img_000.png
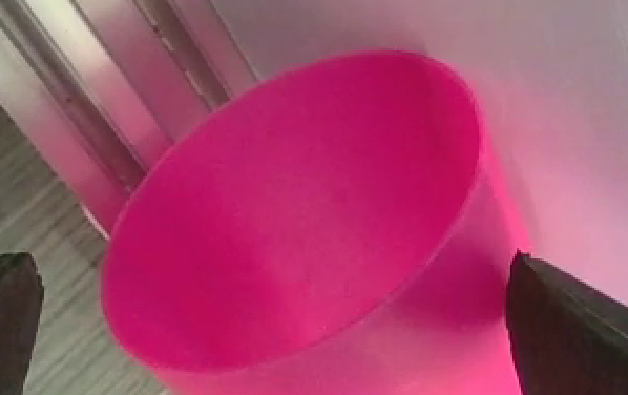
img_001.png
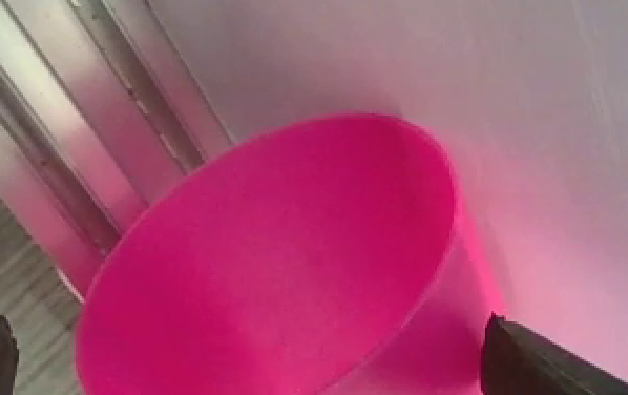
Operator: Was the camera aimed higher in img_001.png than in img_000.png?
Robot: yes
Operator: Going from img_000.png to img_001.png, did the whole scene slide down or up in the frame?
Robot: down
